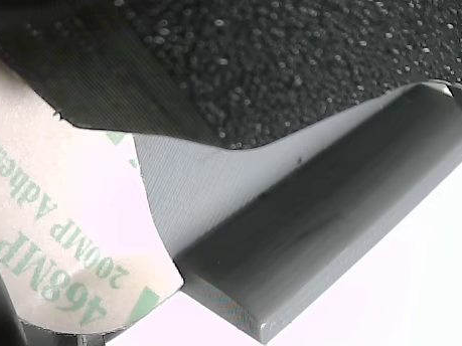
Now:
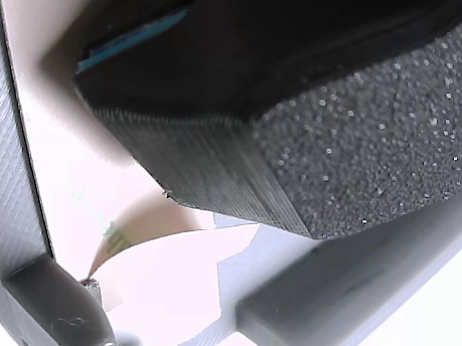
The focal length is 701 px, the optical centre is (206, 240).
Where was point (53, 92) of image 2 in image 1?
out of view
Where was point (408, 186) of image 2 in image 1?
[334, 74]
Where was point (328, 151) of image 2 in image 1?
[218, 23]
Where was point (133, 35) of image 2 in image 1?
out of view
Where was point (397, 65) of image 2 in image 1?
out of view
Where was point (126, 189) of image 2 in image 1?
[24, 122]
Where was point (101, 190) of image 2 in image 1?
out of view
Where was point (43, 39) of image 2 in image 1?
out of view
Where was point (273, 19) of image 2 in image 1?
out of view
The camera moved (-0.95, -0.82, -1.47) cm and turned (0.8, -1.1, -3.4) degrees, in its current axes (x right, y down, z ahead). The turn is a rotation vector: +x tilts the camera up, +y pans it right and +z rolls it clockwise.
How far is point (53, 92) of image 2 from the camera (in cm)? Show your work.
Match in image 1: out of view, so can't triangulate
Estimated depth ≈ 8.6 cm
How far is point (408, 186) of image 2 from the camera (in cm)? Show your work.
Match in image 1: (334, 74)
Lens distortion: too large to triangulate
Estimated depth ≈ 8.1 cm
